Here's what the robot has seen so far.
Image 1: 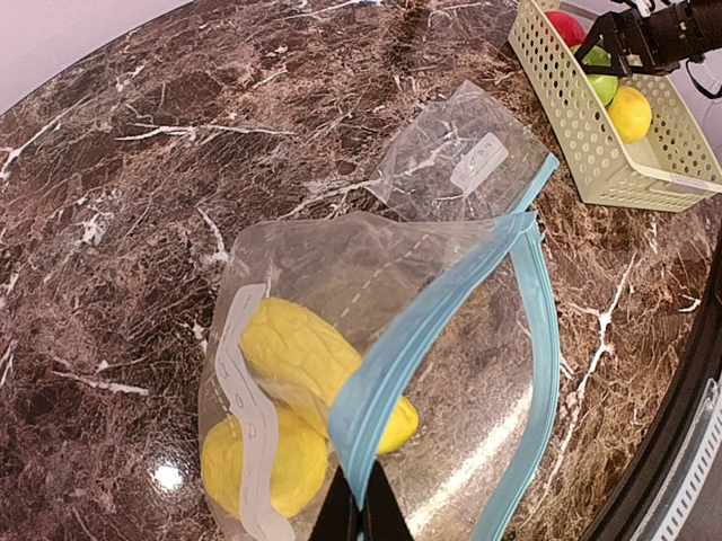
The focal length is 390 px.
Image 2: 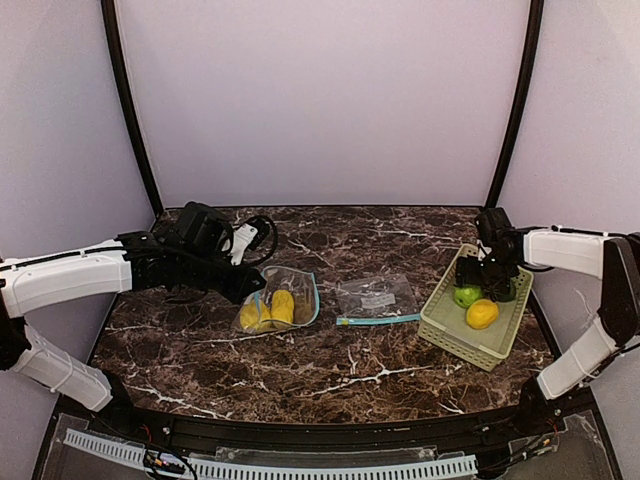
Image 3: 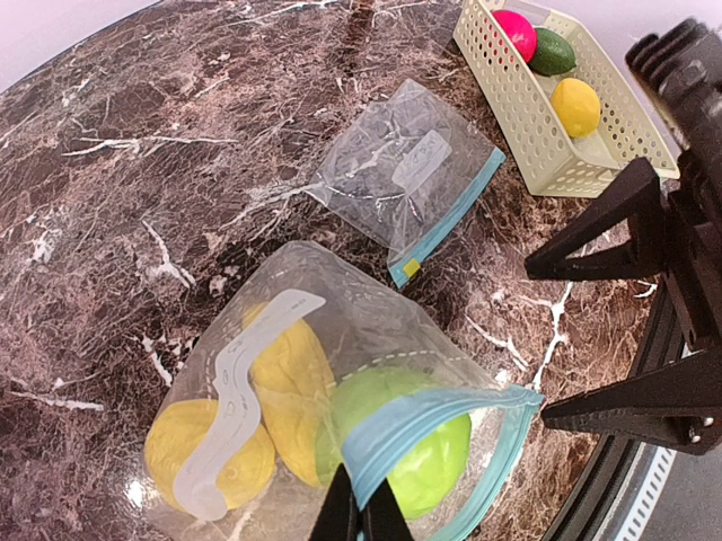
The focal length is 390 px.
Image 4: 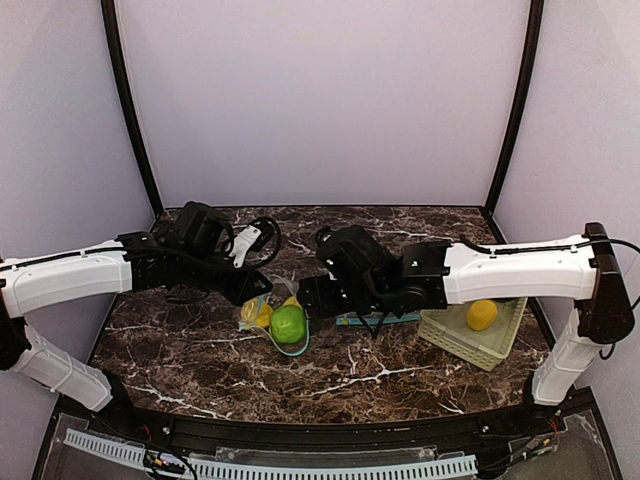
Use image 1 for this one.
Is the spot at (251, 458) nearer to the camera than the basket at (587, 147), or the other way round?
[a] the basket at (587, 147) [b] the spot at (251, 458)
[b] the spot at (251, 458)
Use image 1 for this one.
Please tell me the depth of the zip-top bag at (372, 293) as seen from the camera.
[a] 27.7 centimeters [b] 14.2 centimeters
[a] 27.7 centimeters
